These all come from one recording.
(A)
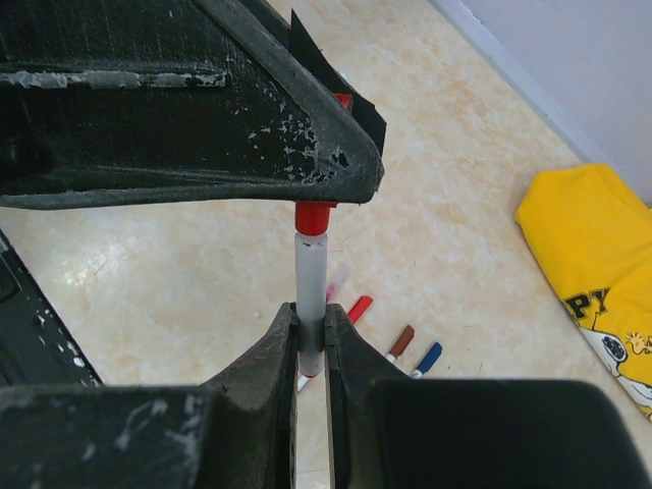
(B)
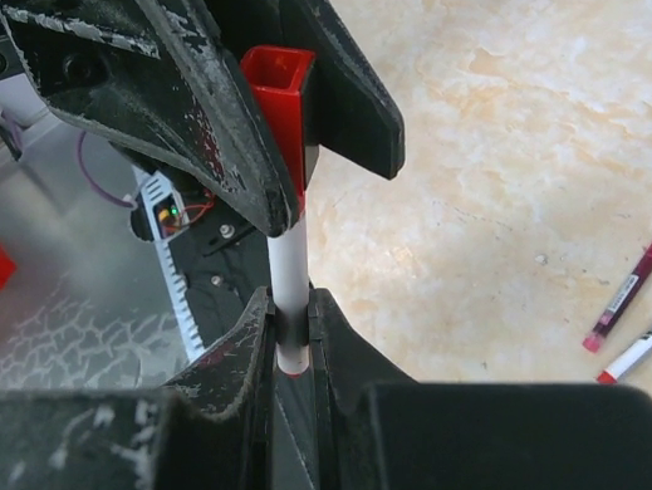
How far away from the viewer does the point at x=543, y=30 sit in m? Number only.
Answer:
0.448
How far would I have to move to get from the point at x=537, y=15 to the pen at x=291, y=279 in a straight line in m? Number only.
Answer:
0.455
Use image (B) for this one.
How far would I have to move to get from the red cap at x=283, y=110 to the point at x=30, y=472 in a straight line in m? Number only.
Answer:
0.062
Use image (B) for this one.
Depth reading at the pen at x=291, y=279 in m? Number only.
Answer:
0.121
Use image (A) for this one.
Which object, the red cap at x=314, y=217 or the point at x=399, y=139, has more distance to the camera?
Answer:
point at x=399, y=139
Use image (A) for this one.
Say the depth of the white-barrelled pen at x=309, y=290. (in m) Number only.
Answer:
0.120
